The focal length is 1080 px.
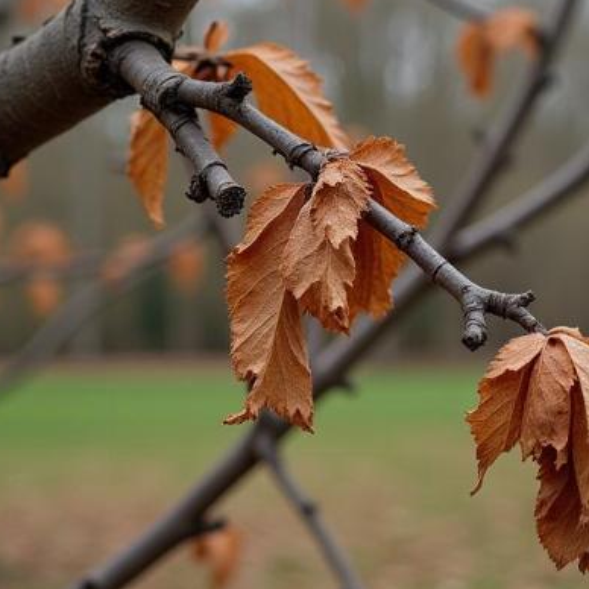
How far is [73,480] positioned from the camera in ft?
38.9

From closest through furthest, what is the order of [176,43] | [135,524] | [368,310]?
[368,310] < [176,43] < [135,524]

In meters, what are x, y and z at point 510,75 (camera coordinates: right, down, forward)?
(4.04, -4.10, 20.07)

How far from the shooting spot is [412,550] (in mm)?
7854

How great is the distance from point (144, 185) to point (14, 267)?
15.2ft

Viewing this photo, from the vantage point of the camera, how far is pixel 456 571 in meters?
7.18

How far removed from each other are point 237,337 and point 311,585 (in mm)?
6523

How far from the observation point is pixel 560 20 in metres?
2.01

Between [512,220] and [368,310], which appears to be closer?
[368,310]

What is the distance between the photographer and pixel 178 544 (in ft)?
5.25

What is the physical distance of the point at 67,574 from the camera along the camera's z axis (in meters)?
7.44

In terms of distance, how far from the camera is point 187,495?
1666 millimetres

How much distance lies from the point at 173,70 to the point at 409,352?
34941 mm

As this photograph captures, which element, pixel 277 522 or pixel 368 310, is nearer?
pixel 368 310

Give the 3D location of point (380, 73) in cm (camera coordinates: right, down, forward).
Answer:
(183, -470, 2292)

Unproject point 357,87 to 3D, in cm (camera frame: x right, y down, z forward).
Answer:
(138, -454, 2363)

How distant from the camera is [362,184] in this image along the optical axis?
70 centimetres

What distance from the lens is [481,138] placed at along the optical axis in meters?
2.20

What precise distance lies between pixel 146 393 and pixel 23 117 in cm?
2400

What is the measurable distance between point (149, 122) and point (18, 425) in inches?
705

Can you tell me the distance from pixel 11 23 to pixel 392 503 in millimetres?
7550

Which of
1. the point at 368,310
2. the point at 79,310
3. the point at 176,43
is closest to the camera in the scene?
the point at 368,310

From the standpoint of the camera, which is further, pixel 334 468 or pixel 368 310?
pixel 334 468
